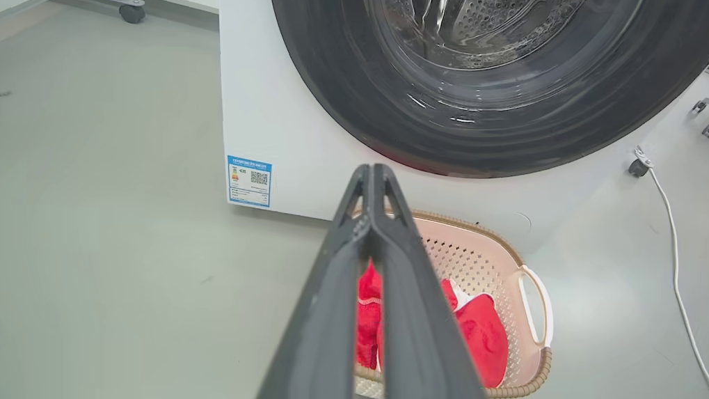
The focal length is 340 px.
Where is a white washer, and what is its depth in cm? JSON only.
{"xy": [551, 45], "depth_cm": 43.0}
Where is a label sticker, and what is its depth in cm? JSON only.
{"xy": [248, 172], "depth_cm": 54.8}
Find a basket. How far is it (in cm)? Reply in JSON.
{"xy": [474, 259], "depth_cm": 55.1}
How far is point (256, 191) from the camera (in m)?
0.577
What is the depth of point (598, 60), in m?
0.408
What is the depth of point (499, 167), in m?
0.478
